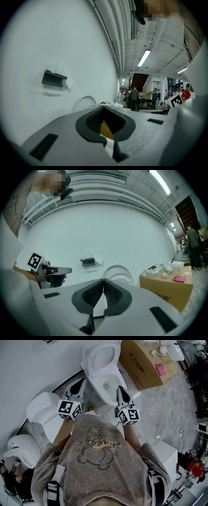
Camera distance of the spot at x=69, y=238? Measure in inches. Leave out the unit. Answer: 26.5
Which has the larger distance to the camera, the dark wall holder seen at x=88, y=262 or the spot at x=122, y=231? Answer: spot at x=122, y=231
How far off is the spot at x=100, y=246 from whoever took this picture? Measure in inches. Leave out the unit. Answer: 28.6
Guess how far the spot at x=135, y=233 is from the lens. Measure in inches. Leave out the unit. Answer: 35.3
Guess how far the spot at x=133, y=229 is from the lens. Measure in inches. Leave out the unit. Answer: 35.9
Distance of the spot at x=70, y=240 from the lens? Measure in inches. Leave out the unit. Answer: 26.6
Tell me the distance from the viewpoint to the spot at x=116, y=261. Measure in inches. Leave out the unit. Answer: 28.5
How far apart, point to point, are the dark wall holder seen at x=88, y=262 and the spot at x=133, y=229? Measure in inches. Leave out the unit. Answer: 43.0
